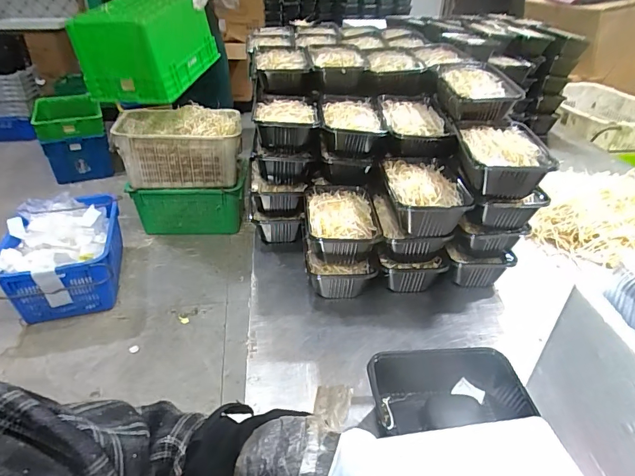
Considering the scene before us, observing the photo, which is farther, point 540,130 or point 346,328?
point 540,130

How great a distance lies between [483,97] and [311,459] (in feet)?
2.094

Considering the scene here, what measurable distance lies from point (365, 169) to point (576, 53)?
3.203ft

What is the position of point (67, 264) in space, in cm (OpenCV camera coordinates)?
(-100.5, 10.5, 164.7)

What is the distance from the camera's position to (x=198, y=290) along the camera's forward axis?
1964mm

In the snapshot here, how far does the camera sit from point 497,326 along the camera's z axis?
67.8 centimetres

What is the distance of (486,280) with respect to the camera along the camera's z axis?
0.726 meters

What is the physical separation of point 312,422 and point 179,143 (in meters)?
1.966

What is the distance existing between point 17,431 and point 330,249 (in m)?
0.501

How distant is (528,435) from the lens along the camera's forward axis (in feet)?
1.305

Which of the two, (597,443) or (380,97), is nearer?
(597,443)

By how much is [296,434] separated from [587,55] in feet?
7.532

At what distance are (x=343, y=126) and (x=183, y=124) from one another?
1.594 metres

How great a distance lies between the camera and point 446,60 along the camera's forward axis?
863mm

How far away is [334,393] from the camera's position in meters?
0.338

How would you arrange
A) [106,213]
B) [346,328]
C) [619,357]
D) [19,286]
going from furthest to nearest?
[106,213]
[19,286]
[346,328]
[619,357]

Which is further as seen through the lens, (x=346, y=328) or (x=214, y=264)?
(x=214, y=264)

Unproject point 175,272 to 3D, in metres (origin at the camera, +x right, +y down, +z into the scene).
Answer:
(-0.735, 0.176, 2.123)

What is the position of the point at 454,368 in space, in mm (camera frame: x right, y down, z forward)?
(181, 173, 542)

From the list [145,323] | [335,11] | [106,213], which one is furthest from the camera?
[335,11]

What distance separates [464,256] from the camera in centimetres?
71.9

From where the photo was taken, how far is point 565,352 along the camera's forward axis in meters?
0.475

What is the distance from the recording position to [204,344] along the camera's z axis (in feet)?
5.699
